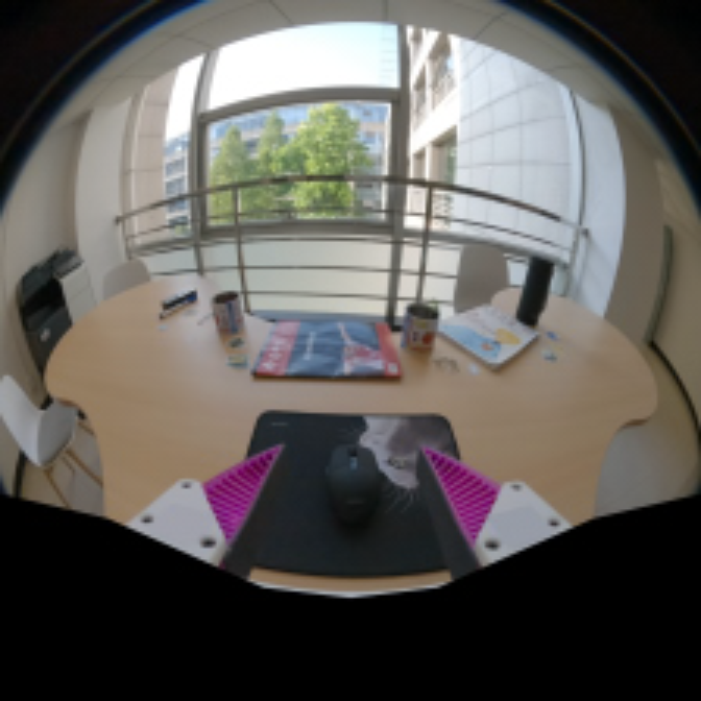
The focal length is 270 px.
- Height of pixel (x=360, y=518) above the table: 1.6 centimetres
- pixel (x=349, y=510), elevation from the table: 2.8 centimetres
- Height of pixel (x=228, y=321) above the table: 3.6 centimetres
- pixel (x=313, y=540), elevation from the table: 0.0 centimetres
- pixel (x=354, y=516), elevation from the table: 2.3 centimetres
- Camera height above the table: 32.2 centimetres
